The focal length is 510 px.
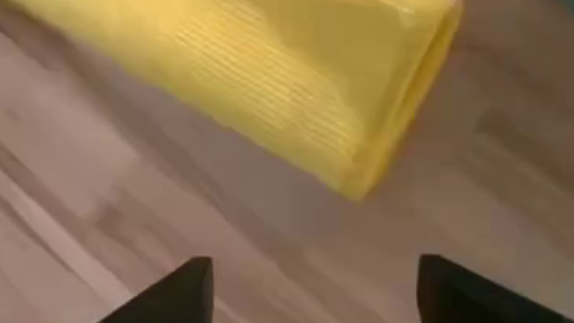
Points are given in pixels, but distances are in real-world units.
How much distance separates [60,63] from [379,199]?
5.14 inches

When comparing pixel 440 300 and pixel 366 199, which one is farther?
pixel 366 199

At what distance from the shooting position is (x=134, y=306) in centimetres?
7.8

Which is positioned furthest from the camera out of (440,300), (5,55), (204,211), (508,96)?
(5,55)

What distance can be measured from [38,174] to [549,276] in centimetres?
18.4

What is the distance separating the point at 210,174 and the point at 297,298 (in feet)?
0.173

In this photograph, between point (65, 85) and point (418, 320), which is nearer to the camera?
point (418, 320)

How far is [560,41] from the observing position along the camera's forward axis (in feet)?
0.510

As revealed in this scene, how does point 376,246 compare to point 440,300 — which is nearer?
point 440,300

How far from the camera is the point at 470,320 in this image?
0.082m

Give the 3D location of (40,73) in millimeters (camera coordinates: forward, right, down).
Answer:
(198, -97, -34)

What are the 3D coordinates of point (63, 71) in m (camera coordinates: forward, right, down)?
(0.195, -0.086, -0.034)

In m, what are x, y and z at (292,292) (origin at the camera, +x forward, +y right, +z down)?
(0.172, 0.002, 0.045)

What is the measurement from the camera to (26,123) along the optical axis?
0.199m

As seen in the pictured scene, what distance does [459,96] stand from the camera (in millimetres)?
162

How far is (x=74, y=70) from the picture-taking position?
0.636 feet

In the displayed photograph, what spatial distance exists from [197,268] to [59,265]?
0.402 feet

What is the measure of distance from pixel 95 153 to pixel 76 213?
0.080 ft

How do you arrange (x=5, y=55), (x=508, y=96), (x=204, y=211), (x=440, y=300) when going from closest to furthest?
(x=440, y=300)
(x=508, y=96)
(x=204, y=211)
(x=5, y=55)

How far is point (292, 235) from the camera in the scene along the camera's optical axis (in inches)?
6.79

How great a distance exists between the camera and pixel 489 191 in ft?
0.521

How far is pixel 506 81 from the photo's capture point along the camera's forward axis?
0.158m
